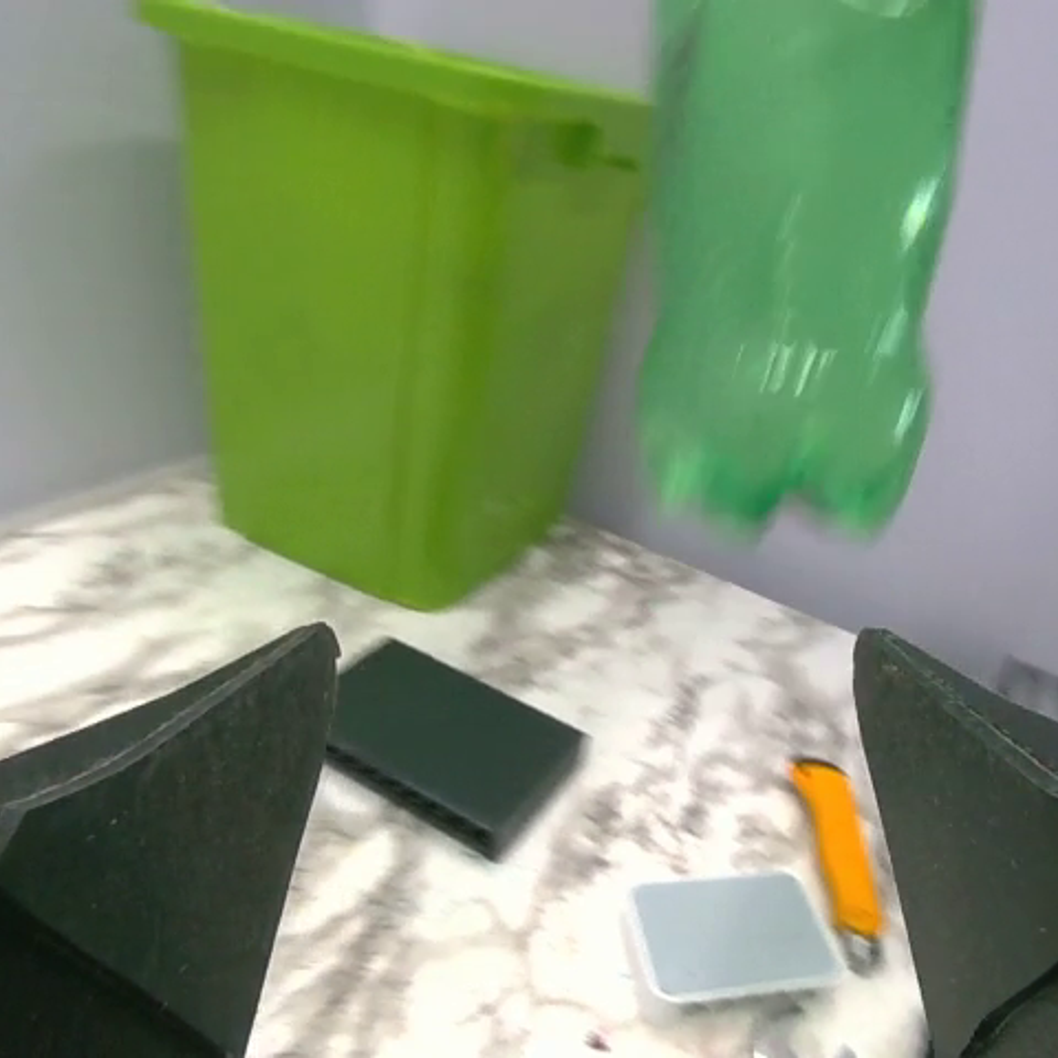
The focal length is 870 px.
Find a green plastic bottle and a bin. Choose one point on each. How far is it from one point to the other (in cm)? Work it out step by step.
Green plastic bottle: at (810, 115), depth ~ 15.3 cm
Bin: at (413, 214), depth ~ 51.6 cm
Gap across the image ~ 20.2 cm
Depth gap = 51.6 - 15.3 = 36.3 cm
Straight-line distance = sqrt(gap across the image**2 + depth gap**2) = sqrt(20.2**2 + 36.3**2) = 41.5 cm
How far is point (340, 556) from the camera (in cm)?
66.8
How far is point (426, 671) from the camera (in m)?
0.564
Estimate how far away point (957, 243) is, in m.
0.660
